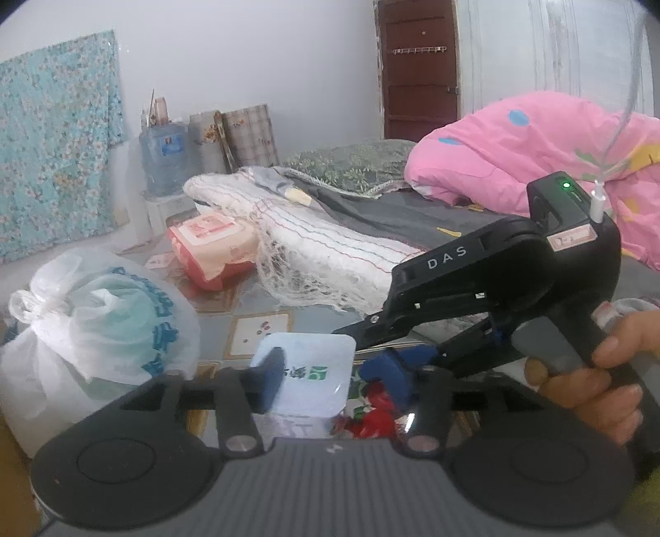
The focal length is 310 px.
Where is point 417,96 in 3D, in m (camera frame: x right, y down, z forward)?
(0.745, -1.649, 2.312)

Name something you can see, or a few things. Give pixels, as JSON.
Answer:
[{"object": "strawberry label", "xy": [307, 374]}]

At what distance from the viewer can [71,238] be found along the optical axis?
1.205 metres

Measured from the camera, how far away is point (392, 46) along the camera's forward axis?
2202 millimetres

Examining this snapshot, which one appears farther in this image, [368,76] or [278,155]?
[368,76]

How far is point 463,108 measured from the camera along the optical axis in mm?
2086

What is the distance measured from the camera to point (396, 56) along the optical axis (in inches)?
88.04

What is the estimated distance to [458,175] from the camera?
50.9 cm

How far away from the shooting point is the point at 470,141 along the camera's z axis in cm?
53.8

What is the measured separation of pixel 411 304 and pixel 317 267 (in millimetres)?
193

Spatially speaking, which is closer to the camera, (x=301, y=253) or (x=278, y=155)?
(x=301, y=253)

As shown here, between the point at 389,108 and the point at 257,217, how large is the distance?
2.709 meters

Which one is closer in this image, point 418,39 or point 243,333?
point 243,333

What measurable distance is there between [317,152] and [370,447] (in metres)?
0.719

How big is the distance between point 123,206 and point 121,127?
44.6 centimetres

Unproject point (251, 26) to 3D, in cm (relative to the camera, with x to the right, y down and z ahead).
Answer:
(-53.3, -167.7, 145.5)

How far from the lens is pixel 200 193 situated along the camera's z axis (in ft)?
1.725

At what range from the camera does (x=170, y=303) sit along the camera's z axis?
234 millimetres
